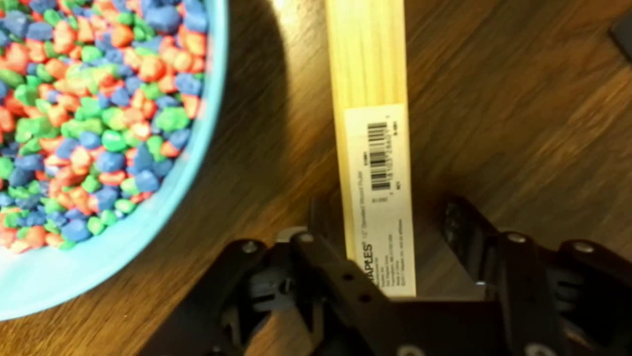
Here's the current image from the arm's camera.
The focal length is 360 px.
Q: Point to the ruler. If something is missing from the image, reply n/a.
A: x=374, y=149
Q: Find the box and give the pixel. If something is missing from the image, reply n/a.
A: n/a
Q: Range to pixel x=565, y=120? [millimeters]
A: Roughly 158 mm.
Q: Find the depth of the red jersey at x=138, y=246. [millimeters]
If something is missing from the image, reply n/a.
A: n/a
